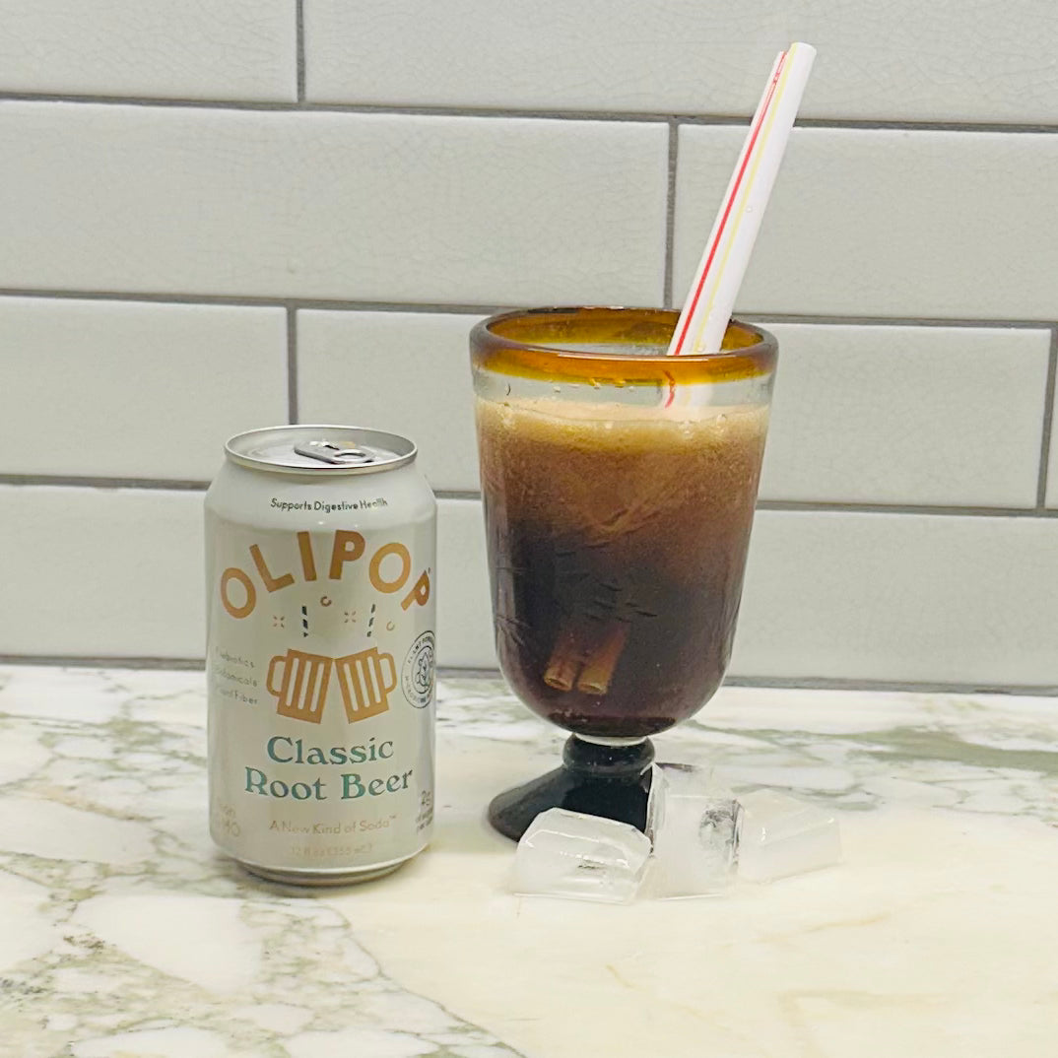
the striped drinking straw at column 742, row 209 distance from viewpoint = 67.2 cm.
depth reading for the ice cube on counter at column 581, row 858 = 68.9 cm.
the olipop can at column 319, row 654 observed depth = 65.7 cm.
